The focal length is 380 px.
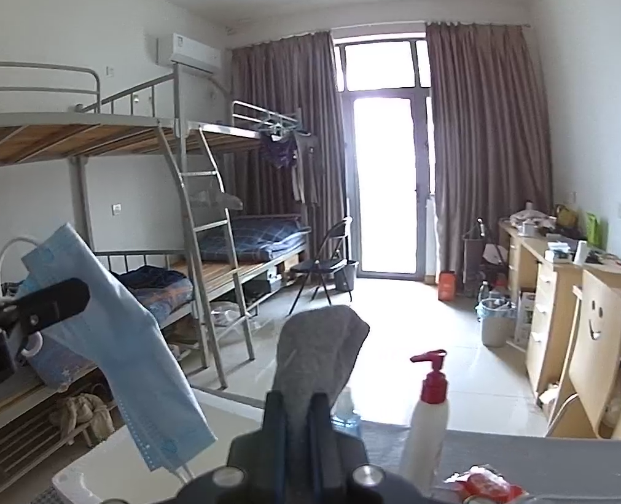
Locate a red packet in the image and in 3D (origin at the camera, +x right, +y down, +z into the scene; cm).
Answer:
(483, 484), at (20.8, 26.3, 34.5)

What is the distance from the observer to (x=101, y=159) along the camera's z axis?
248.9 cm

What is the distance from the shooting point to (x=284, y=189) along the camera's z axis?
156.70 inches

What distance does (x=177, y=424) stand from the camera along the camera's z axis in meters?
0.196

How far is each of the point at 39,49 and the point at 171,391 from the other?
290.3 cm

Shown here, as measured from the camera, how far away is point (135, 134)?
1.919 meters

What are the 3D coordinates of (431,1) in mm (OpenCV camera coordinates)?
(1241, -2626, 3107)

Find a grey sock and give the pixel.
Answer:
(320, 343)

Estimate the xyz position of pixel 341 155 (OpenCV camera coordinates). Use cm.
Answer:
(31.7, -98.0, 372.8)

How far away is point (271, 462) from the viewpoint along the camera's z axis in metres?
0.078

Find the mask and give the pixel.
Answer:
[123,343]

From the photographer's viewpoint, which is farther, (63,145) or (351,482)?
(63,145)

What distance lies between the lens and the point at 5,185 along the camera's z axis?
1737 mm

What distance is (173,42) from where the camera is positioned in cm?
290.5

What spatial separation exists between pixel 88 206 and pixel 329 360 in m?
2.794

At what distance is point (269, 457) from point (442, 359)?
28.9 cm

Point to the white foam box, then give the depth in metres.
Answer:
(99, 472), 0.232 metres

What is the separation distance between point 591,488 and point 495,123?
355.8 centimetres

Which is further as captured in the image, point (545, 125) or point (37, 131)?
point (545, 125)

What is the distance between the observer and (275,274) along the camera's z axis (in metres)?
3.380

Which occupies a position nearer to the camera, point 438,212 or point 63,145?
point 63,145
